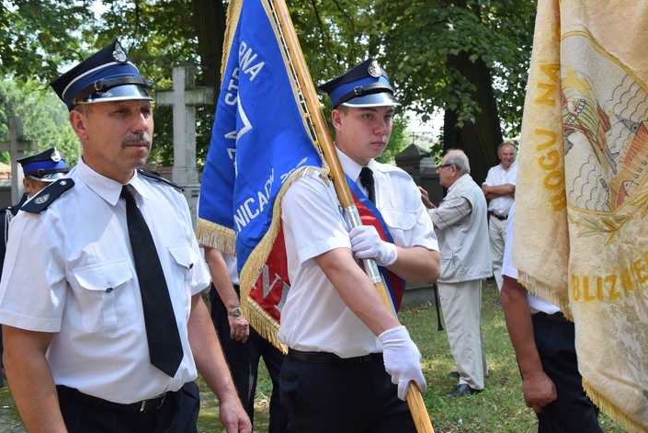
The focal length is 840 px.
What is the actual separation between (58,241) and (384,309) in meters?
1.27

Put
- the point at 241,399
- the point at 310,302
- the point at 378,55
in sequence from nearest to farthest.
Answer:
the point at 310,302 < the point at 241,399 < the point at 378,55

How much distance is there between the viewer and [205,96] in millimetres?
11370

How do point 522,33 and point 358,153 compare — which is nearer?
point 358,153

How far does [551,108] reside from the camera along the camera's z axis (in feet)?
8.62

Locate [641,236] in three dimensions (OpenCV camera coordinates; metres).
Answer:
(0.91, 0.06, 2.43)

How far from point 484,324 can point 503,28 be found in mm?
7696

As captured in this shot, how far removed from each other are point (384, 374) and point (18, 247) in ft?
5.35

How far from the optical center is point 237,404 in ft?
11.2

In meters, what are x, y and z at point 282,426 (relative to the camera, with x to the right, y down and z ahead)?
(-0.24, 1.23, 4.94)

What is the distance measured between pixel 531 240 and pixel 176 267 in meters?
1.37

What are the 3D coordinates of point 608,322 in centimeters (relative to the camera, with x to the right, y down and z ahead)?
(82, 31, 243)

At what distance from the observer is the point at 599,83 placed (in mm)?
2463

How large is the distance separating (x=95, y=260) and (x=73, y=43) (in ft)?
45.3

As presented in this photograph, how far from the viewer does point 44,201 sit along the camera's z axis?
9.71 feet

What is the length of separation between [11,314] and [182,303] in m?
0.66

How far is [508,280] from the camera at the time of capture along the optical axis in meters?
3.84

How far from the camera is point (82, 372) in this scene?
2.95 m

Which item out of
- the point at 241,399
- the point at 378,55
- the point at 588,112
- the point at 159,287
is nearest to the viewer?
the point at 588,112

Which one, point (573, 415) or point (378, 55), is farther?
point (378, 55)

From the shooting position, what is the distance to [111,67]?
318 cm

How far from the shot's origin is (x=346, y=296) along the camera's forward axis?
3.35 metres

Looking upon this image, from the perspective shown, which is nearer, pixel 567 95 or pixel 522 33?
pixel 567 95
